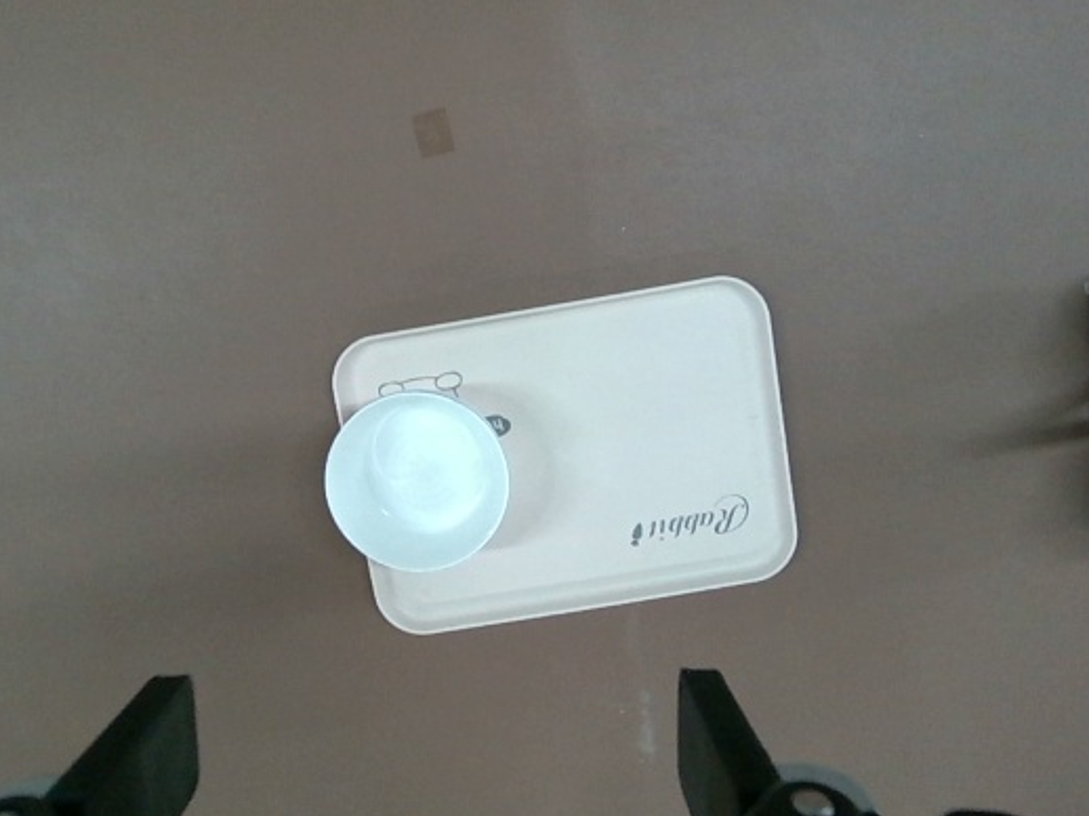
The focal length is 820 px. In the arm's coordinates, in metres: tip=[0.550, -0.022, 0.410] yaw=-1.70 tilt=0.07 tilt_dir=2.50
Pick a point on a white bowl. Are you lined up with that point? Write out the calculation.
White bowl: at (417, 474)
Spot straight below the gripper: (497, 381)
Offset right in the image ≈ -0.056 m
Offset up in the image ≈ -0.063 m
Image right, in the arm's axes = (cos(yaw), sin(yaw)) = (cos(-1.70), sin(-1.70)) = (-0.129, -0.992)
Image up, in the arm's axes = (-sin(yaw), cos(yaw)) = (0.992, -0.129)
Move = offset right × image right + offset up × image up = -0.056 × (-0.129, -0.992) + (-0.063) × (0.992, -0.129) = (-0.055, 0.064) m
Goal = tip + move = (0.550, -0.022) + (-0.055, 0.064) = (0.495, 0.042) m
Length of the move = √((-0.055)² + 0.064²) = 0.084 m
Lined up (within 0.02 m)? 0.084 ≥ 0.02, so no
